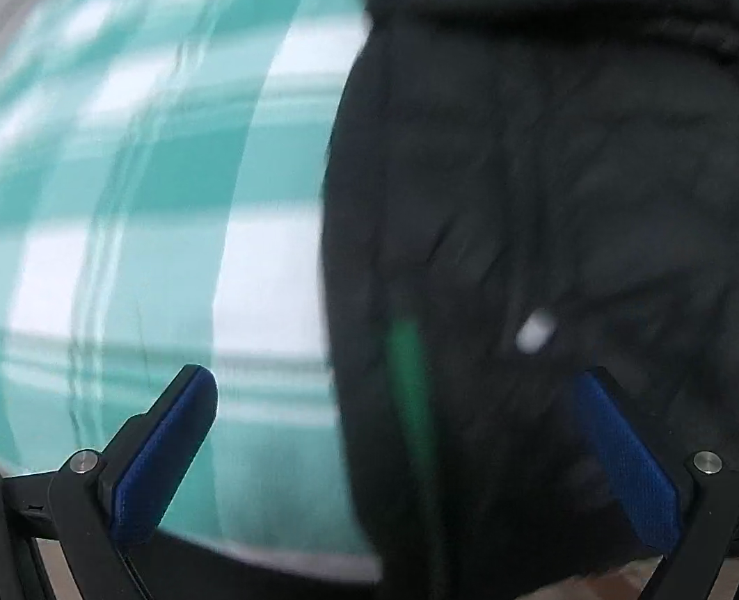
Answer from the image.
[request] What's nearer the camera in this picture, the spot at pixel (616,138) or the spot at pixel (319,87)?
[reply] spot at pixel (616,138)
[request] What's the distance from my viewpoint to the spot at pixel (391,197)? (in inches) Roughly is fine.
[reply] 7
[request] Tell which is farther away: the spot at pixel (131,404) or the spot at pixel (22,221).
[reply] spot at pixel (22,221)
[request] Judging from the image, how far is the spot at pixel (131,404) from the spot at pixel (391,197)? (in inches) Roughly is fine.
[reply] 7
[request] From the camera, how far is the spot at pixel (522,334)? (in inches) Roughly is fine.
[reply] 6
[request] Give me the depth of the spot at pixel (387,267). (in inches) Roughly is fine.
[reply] 7
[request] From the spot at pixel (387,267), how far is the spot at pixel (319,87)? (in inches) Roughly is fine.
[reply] 6
